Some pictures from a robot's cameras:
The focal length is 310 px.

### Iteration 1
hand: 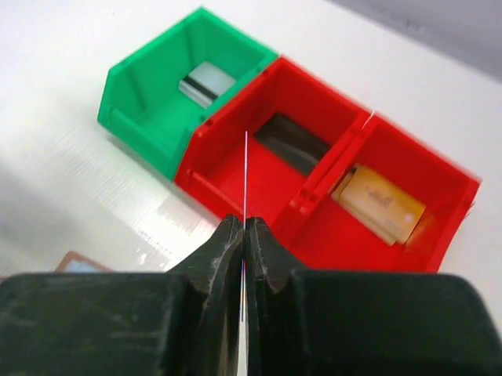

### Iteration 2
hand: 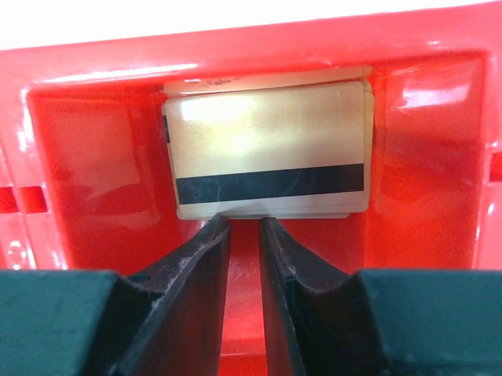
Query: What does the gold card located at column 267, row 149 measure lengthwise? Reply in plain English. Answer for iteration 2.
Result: It comes to about 3.5 inches.
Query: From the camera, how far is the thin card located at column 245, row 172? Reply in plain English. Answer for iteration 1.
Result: The depth is 13.7 inches.
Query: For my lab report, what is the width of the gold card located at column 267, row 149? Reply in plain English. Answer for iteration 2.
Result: Probably around 2.3 inches.
